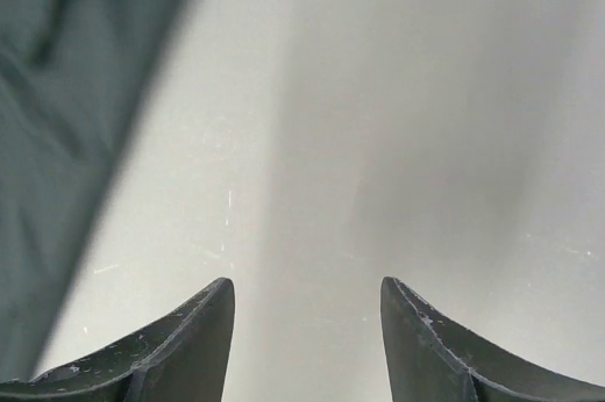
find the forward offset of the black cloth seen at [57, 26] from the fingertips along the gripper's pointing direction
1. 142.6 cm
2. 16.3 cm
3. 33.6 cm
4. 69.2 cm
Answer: 2
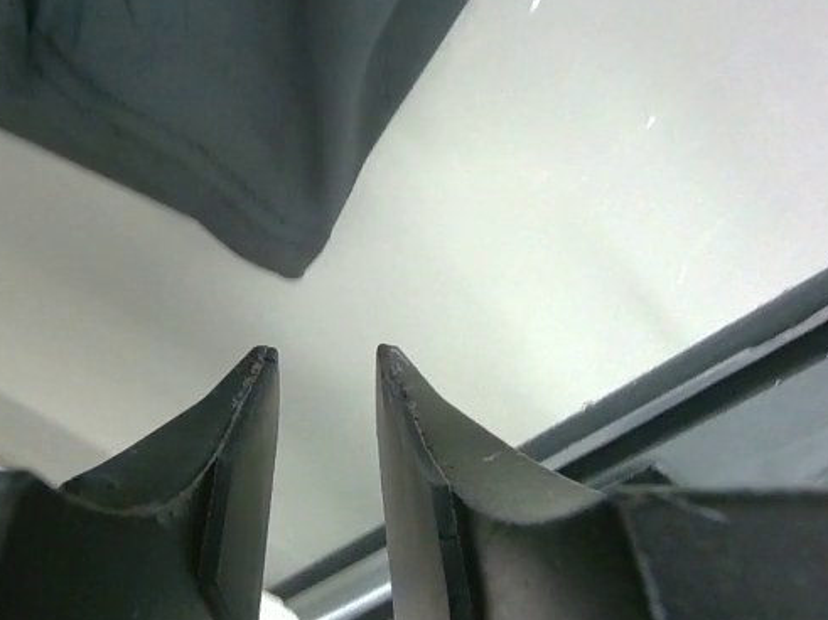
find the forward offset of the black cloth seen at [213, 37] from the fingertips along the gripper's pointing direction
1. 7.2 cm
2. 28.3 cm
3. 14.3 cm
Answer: 1
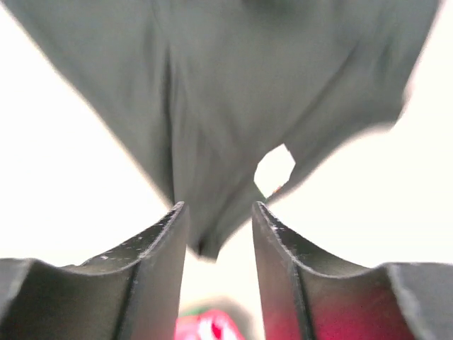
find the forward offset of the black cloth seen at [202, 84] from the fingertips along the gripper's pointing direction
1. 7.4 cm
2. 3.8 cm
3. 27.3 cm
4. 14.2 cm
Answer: 4
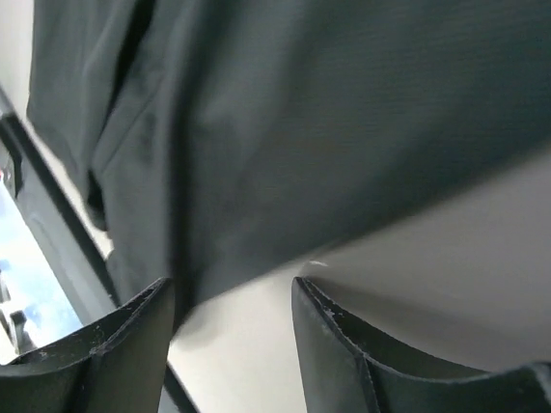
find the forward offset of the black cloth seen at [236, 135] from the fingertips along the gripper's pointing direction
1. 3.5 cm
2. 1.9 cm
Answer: 1
